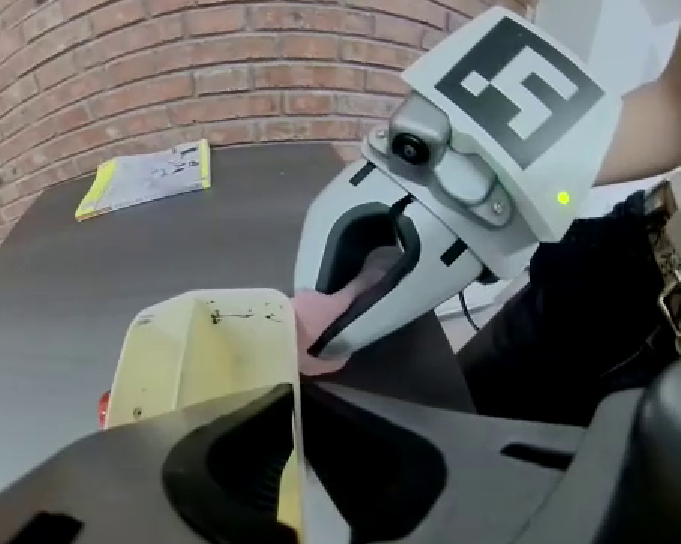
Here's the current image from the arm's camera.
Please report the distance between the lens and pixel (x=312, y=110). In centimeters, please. 46 centimeters.
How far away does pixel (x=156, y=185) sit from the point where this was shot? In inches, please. The camera is 12 inches from pixel (x=156, y=185).
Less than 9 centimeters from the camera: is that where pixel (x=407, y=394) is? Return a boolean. false
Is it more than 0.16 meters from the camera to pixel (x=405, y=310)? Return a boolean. false
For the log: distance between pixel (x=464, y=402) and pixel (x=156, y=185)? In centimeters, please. My estimate is 54 centimeters.
